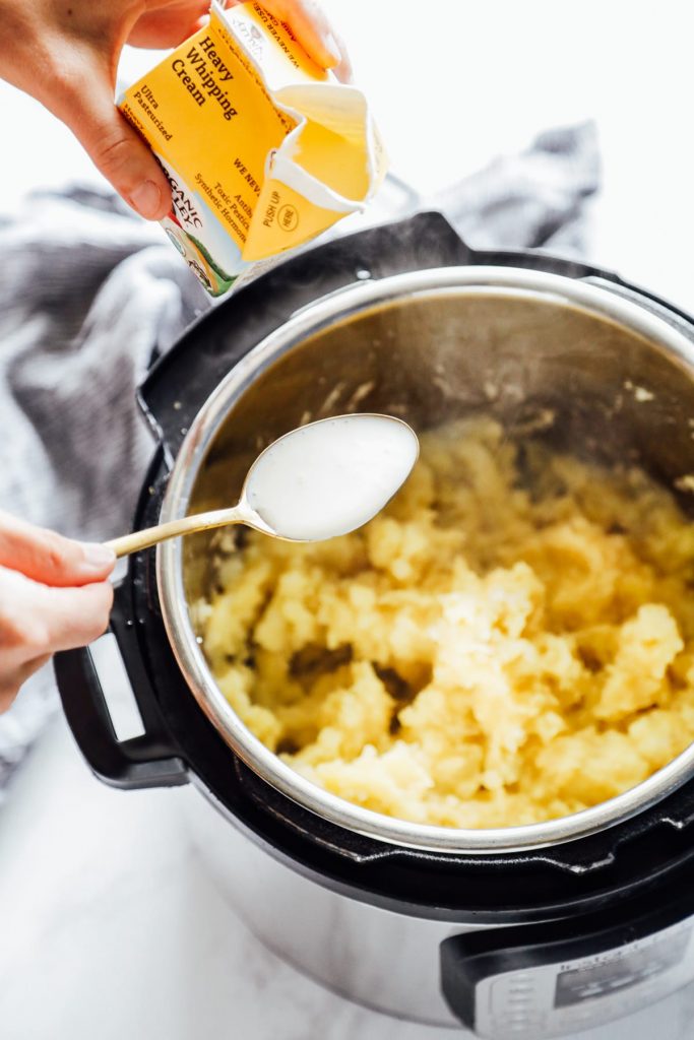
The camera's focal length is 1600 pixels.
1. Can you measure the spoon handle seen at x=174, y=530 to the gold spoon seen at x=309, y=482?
2.8 inches
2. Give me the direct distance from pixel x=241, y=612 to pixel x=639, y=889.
8.3 inches
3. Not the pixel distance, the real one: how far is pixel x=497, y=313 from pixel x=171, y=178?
5.9 inches
